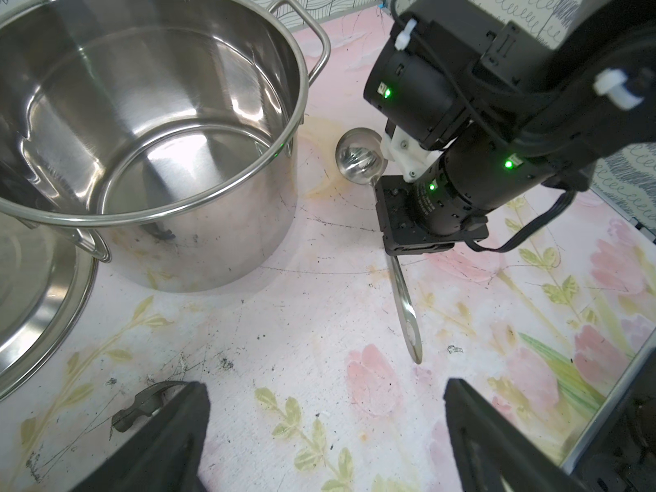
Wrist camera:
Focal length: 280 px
Question: Sideways distance, fingertips to the round steel lid seen at 15,291 in cm?
Answer: Left 32.4 cm.

Question: depth from camera for the round steel lid seen at 15,291
Use cm.
Answer: 28.7 cm.

